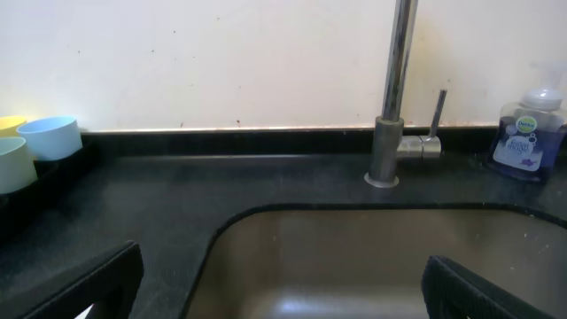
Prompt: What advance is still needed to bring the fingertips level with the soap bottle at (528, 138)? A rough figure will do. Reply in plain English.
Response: The approach-axis offset between the TCP and the soap bottle at (528, 138) is 29 centimetres.

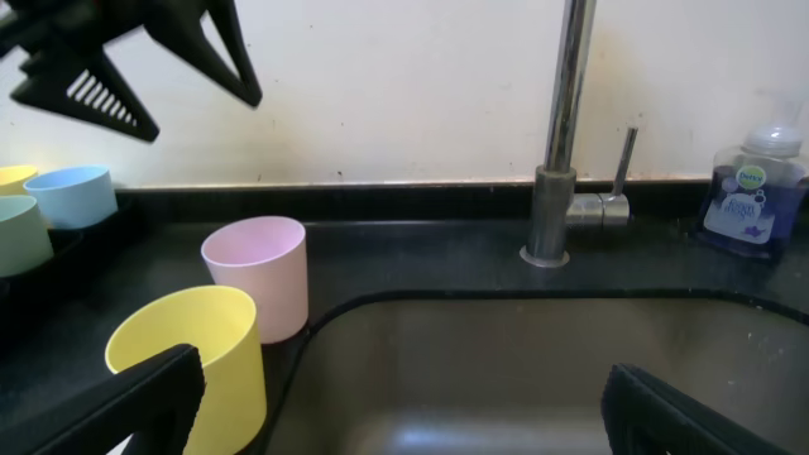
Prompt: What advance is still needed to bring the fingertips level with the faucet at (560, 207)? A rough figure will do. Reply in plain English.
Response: The approach-axis offset between the TCP and the faucet at (560, 207) is 27 centimetres.

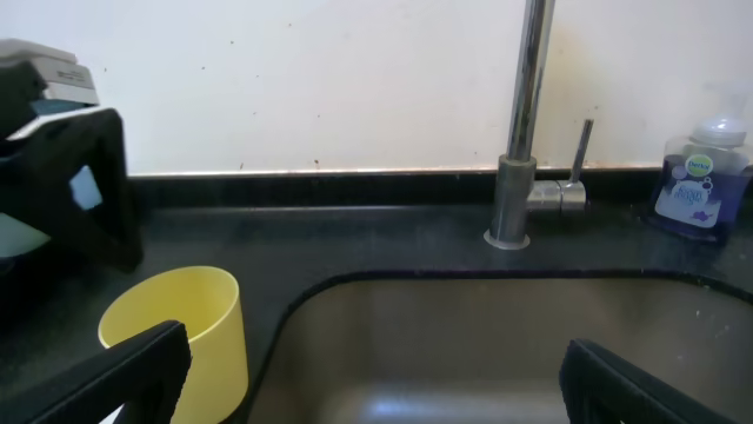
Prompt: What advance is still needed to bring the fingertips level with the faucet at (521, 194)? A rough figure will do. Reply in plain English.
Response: The approach-axis offset between the TCP and the faucet at (521, 194) is 27 centimetres.

